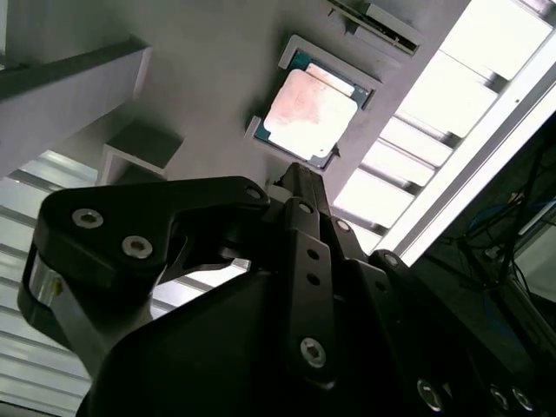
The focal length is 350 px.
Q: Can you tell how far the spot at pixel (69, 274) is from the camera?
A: The spot at pixel (69, 274) has a depth from the camera of 0.07 m.
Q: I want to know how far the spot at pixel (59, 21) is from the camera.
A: The range from the camera to the spot at pixel (59, 21) is 0.19 m.
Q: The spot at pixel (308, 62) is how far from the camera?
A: The spot at pixel (308, 62) sits 0.18 m from the camera.
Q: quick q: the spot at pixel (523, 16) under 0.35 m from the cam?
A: yep
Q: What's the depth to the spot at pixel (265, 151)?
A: Along the camera's viewing axis, the spot at pixel (265, 151) is 0.22 m out.
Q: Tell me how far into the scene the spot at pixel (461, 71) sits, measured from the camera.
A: From the viewpoint of this photo, the spot at pixel (461, 71) is 0.20 m away.
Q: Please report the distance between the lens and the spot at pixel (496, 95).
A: Relative to the camera, the spot at pixel (496, 95) sits at a depth of 0.20 m.
